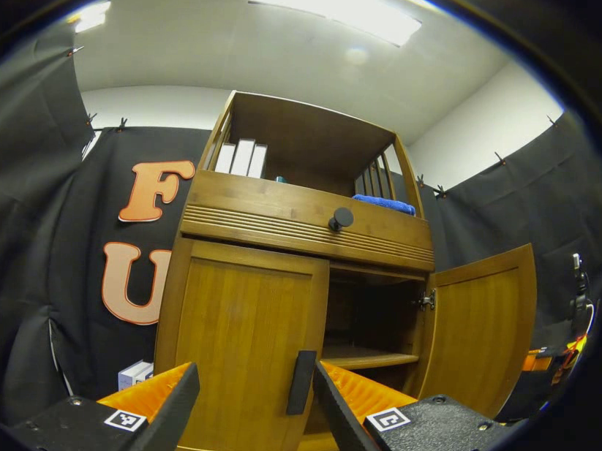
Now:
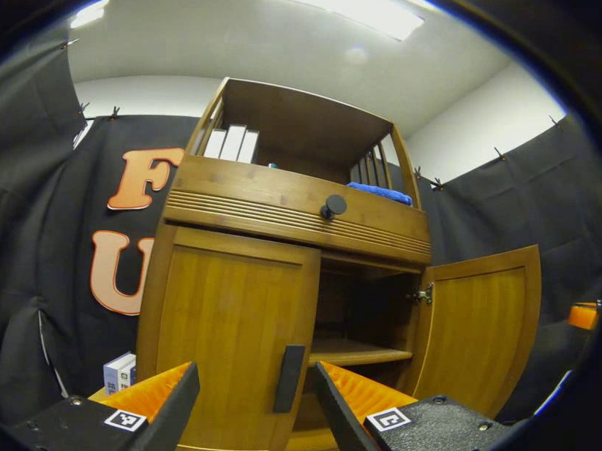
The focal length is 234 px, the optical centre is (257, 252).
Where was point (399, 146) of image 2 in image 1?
[401, 156]
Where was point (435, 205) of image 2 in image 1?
[438, 212]
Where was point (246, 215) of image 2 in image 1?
[259, 228]
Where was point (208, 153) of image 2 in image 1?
[219, 167]
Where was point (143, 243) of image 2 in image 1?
[154, 255]
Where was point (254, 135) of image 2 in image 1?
[262, 149]
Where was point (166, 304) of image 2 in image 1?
[184, 314]
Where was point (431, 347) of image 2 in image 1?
[435, 350]
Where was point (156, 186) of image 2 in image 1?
[166, 199]
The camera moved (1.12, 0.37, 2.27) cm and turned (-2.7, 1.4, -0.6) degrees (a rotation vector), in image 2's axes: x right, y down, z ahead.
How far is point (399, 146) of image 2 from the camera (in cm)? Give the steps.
Match in image 1: (401, 156)
Lens distortion: too large to triangulate
Estimated depth ≈ 57.6 cm
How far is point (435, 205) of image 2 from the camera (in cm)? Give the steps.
Match in image 1: (438, 212)
Lens distortion: too large to triangulate
Estimated depth ≈ 99.4 cm
